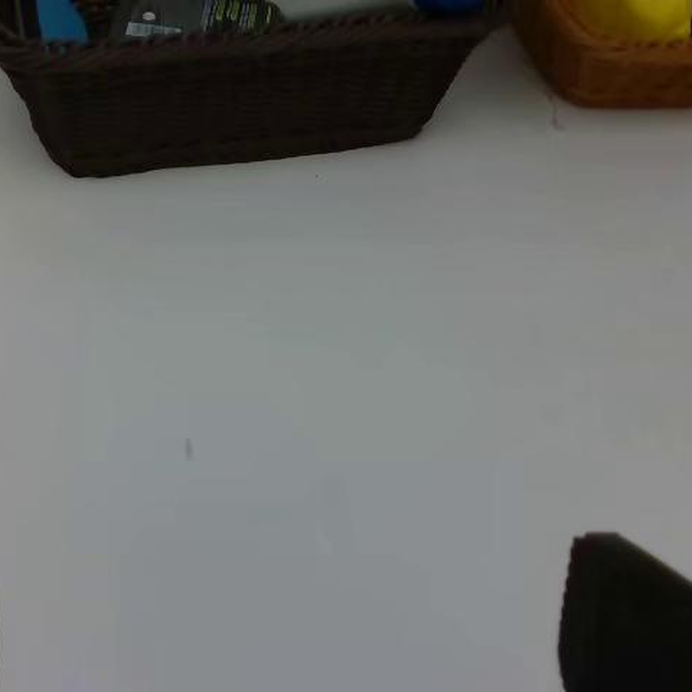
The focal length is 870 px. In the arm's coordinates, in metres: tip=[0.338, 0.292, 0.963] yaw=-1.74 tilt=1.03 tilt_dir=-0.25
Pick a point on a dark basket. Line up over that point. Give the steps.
Dark basket: pixel (247, 100)
Going straight down, the gripper lands: below the image
Error right in the image ≈ 0.021 m
Error up in the image ≈ 0.362 m
Image right, in the arm's axes = (cos(yaw), sin(yaw)) = (cos(-1.74), sin(-1.74)) = (-0.168, -0.986)
Image up, in the arm's axes = (-sin(yaw), cos(yaw)) = (0.986, -0.168)
Move = error right * image right + error up * image up = 0.021 * (-0.168, -0.986) + 0.362 * (0.986, -0.168) = (0.353, -0.082) m
Goal = tip + move = (0.338, 0.292) + (0.353, -0.082) = (0.691, 0.210) m
Length of the move = sqrt(0.353^2 + (-0.082)^2) = 0.362 m
Already lined up (within 0.02 m)? 0.362 >= 0.02, so no
